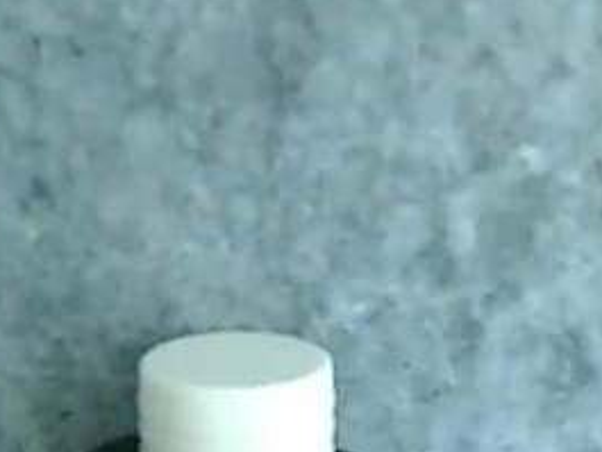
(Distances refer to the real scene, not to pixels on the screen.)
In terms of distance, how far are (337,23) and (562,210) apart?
0.100ft

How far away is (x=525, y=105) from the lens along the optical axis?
0.103 meters

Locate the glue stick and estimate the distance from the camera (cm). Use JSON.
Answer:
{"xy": [235, 419], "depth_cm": 9.8}

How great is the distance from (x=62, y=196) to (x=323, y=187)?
0.089ft

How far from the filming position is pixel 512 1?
100 mm

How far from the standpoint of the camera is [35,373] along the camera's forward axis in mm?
114

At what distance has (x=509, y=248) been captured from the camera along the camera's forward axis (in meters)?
0.108

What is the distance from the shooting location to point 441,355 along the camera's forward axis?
0.113m

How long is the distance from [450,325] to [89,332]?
0.130ft

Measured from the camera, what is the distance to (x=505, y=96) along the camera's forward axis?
103 millimetres

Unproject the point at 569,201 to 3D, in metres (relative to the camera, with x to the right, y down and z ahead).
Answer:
(0.028, -0.003, 0.107)

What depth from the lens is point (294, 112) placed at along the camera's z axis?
104 mm

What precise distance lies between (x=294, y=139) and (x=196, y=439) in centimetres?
3.2

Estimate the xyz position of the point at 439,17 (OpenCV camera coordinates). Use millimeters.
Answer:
(13, -20, 100)

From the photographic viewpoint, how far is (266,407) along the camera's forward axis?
0.098 m
